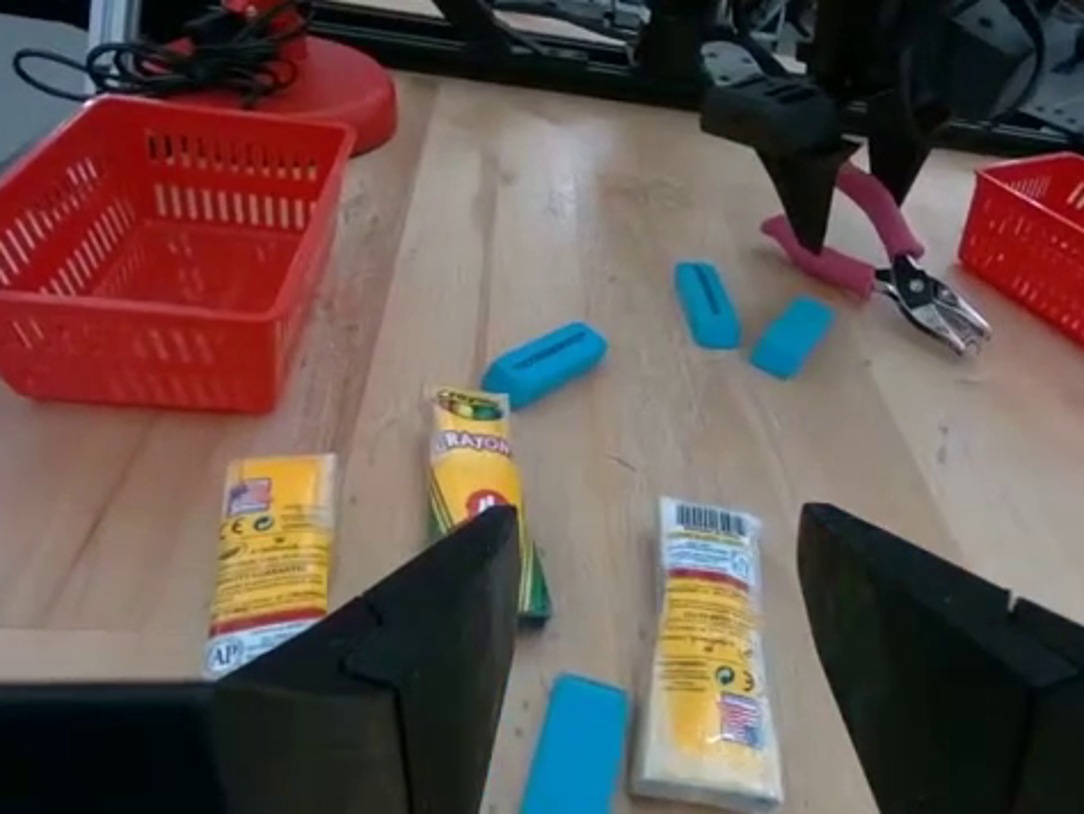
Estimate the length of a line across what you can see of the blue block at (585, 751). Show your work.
Actual size ≈ 2.4 cm
Endpoints: (537, 741), (624, 760)
Size in the image = √((624 − 537)² + (760 − 741)²) = 89 px
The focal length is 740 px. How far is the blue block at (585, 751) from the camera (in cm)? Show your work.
Depth = focal length × actual size ÷ size in the image = 740 × 2.4 ÷ 89 = 20.0 cm
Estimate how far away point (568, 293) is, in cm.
37.3
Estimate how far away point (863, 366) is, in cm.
36.6
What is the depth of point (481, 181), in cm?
44.6
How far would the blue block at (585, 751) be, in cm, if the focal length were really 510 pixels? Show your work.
Depth = focal length × actual size ÷ size in the image = 510 × 2.4 ÷ 89 = 13.8 cm
